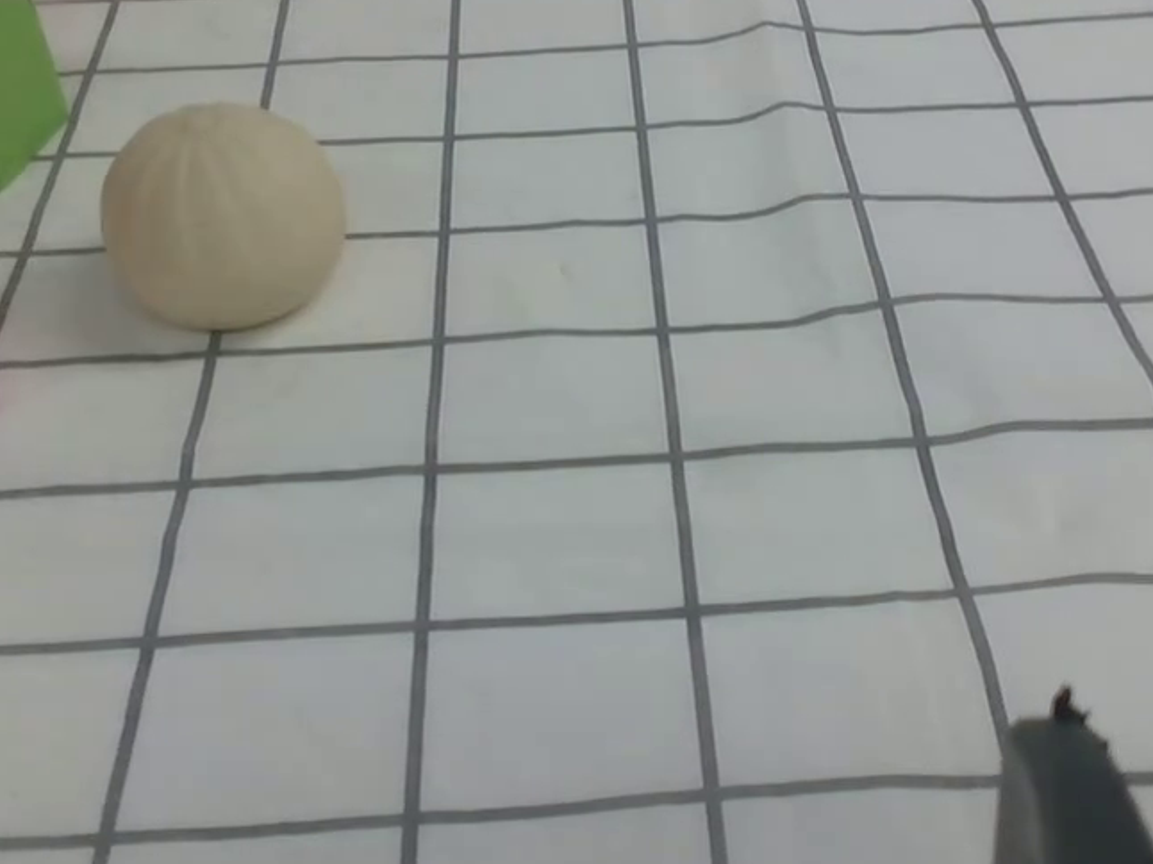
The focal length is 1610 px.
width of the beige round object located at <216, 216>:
50 millimetres.
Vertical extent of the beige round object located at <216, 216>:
40 millimetres.
